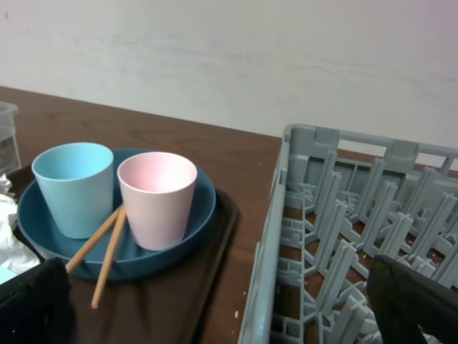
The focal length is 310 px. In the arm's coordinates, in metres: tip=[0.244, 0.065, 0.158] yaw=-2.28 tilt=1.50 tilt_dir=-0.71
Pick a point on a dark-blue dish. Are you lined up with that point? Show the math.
Dark-blue dish: pixel (138, 262)
Where the gripper would land, going straight down: below the image
Error right in the image ≈ -0.058 m
Error up in the image ≈ 0.128 m
Image right, in the arm's axes = (cos(yaw), sin(yaw)) = (cos(-2.28), sin(-2.28)) = (-0.651, -0.759)
Image up, in the arm's axes = (-sin(yaw), cos(yaw)) = (0.759, -0.651)
Move = error right × image right + error up × image up = -0.058 × (-0.651, -0.759) + 0.128 × (0.759, -0.651) = (0.135, -0.039) m
New position = tip + move = (0.244, 0.065) + (0.135, -0.039) = (0.379, 0.026) m
Distance to move = √(0.135² + (-0.039)²) = 0.141 m
Lined up (within 0.02 m)? 0.141 ≥ 0.02, so no
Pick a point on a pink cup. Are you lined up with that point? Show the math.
Pink cup: pixel (157, 173)
Where the gripper would land, going straight down: below the image
Error right in the image ≈ -0.054 m
Error up in the image ≈ 0.220 m
Image right, in the arm's axes = (cos(yaw), sin(yaw)) = (cos(-2.28), sin(-2.28)) = (-0.651, -0.759)
Image up, in the arm's axes = (-sin(yaw), cos(yaw)) = (0.759, -0.651)
Move = error right × image right + error up × image up = -0.054 × (-0.651, -0.759) + 0.220 × (0.759, -0.651) = (0.202, -0.102) m
New position = tip + move = (0.244, 0.065) + (0.202, -0.102) = (0.446, -0.037) m
Distance to move = √(0.202² + (-0.102)²) = 0.226 m
Lined up (within 0.02 m)? 0.226 ≥ 0.02, so no
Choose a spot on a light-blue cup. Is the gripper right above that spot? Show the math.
Light-blue cup: pixel (72, 168)
Where the gripper would land, going straight down: below the image
Error right in the image ≈ -0.147 m
Error up in the image ≈ 0.225 m
Image right, in the arm's axes = (cos(yaw), sin(yaw)) = (cos(-2.28), sin(-2.28)) = (-0.651, -0.759)
Image up, in the arm's axes = (-sin(yaw), cos(yaw)) = (0.759, -0.651)
Move = error right × image right + error up × image up = -0.147 × (-0.651, -0.759) + 0.225 × (0.759, -0.651) = (0.266, -0.035) m
New position = tip + move = (0.244, 0.065) + (0.266, -0.035) = (0.510, 0.030) m
Distance to move = √(0.266² + (-0.035)²) = 0.268 m
Lined up (within 0.02 m)? 0.268 ≥ 0.02, so no
